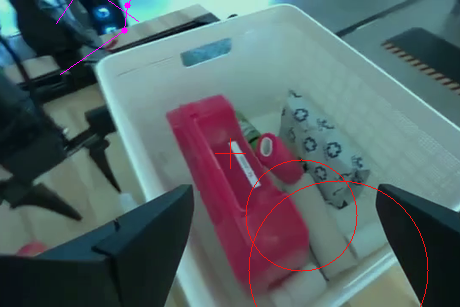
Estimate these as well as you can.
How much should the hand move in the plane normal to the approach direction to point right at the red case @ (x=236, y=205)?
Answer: Centering the claw on the red case @ (x=236, y=205) means moving it 41 mm to the left and 88 mm down.
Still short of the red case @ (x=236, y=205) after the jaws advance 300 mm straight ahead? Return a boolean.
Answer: false
